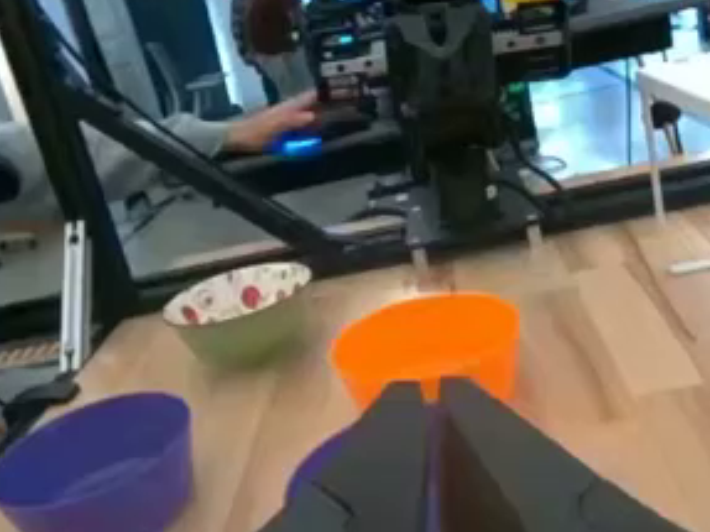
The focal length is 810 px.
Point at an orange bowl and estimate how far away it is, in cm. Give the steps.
Position in the image: (441, 335)
Edges: (332, 354), (517, 344)
Apparent size = sqrt((517 - 332)**2 + (354 - 344)**2) = 185 px
Actual size ~ 11.7 cm
Depth = focal length * actual size / apparent size = 810 * 11.7 / 185 = 51.2 cm
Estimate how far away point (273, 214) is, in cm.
77.0
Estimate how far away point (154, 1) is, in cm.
433.5
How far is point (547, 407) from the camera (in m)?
0.468
